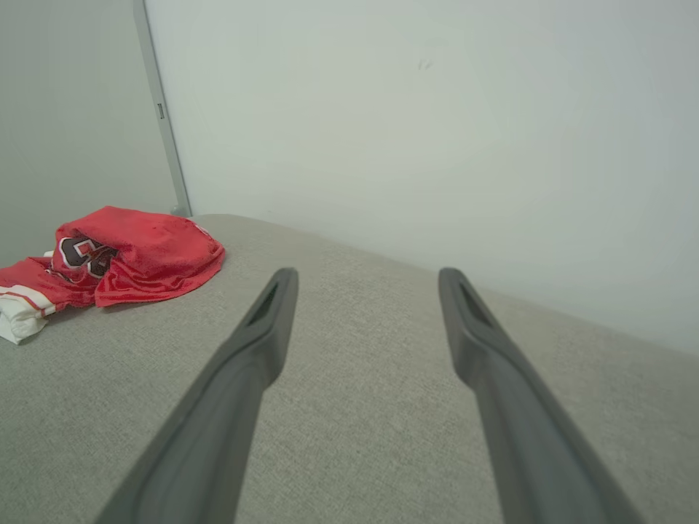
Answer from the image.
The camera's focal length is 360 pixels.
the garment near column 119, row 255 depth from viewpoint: 0.404 m
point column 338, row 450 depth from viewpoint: 0.246 m
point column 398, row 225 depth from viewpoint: 0.655 m
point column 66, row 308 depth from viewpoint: 0.398 m
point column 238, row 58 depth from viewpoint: 0.725 m
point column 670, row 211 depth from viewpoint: 0.415 m
